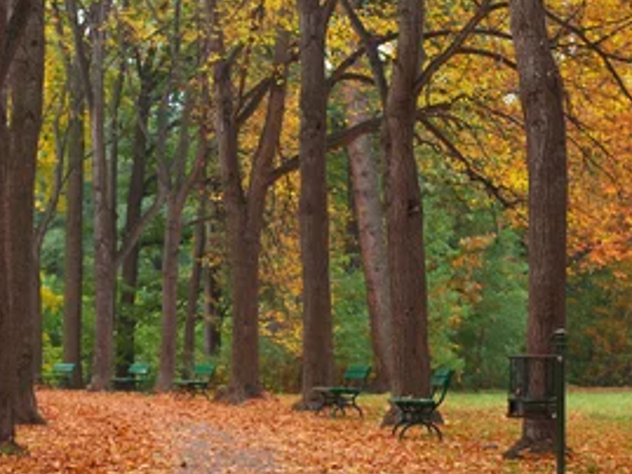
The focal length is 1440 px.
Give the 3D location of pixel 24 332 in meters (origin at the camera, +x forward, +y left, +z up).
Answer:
(22.06, 4.44, -1.45)

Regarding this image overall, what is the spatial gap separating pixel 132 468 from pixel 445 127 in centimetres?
1333

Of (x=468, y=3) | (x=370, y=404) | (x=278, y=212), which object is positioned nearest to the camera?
(x=468, y=3)

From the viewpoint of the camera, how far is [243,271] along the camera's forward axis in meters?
28.4

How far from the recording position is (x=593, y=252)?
123 ft

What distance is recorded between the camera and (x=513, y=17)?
16.1 meters

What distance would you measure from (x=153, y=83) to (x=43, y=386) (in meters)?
8.69

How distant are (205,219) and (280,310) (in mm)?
5214

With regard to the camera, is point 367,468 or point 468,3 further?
point 468,3

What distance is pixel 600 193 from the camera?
30.2 meters

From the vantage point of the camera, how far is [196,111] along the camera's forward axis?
34.8 metres

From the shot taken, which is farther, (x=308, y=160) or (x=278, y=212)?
(x=278, y=212)

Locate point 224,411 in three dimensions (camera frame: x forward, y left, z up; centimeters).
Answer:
(2621, 167, -319)

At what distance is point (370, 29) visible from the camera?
24832mm

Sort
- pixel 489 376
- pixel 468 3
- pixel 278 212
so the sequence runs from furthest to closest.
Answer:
1. pixel 489 376
2. pixel 278 212
3. pixel 468 3

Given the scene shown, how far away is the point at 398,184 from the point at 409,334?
216cm

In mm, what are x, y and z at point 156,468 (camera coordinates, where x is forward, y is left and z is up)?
(15403, 1709, -2476)

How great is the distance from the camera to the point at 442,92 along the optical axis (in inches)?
1008

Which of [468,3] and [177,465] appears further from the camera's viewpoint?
[468,3]

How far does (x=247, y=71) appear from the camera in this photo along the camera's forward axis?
106 feet

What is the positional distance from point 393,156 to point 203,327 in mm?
25824

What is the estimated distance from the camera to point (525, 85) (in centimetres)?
1610

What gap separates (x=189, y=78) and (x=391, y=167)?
15330mm
